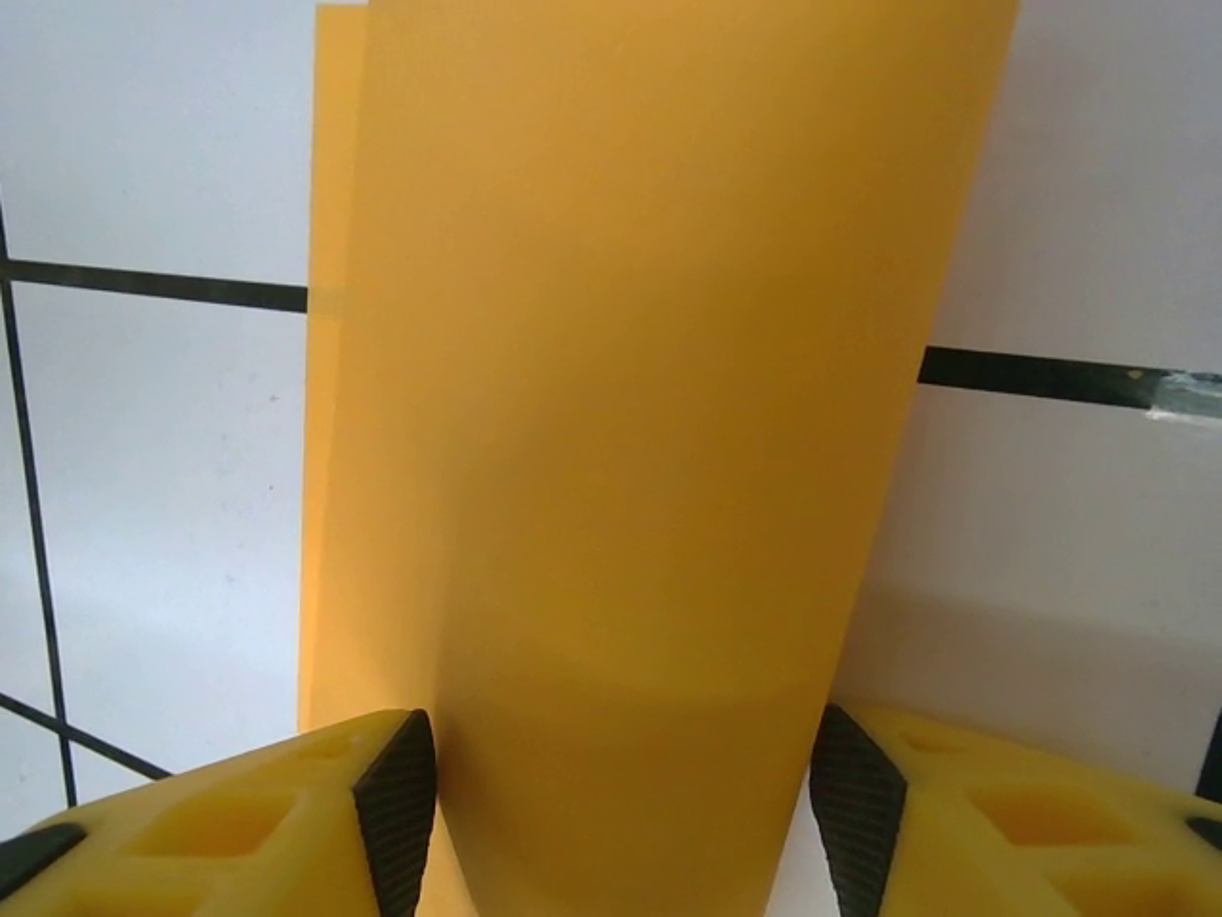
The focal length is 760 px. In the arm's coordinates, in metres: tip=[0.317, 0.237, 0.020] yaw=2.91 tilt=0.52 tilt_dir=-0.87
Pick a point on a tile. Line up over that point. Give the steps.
Tile: at (163, 402)
Going straight down, the gripper lands at: (627, 745)
Offset right in the image ≈ -0.091 m
Offset up in the image ≈ 0.041 m
Image right, in the arm's axes = (cos(yaw), sin(yaw)) = (cos(2.91), sin(2.91)) = (-0.973, 0.230)
Image up, in the arm's axes = (-sin(yaw), cos(yaw)) = (-0.230, -0.973)
Move = offset right × image right + offset up × image up = -0.091 × (-0.973, 0.230) + 0.041 × (-0.230, -0.973) = (0.079, -0.061) m
New position = tip + move = (0.317, 0.237) + (0.079, -0.061) = (0.396, 0.176) m
Length of the move = √(0.079² + (-0.061)²) = 0.100 m
Lined up to begin with (within 0.02 m)? 0.100 ≥ 0.02, so no
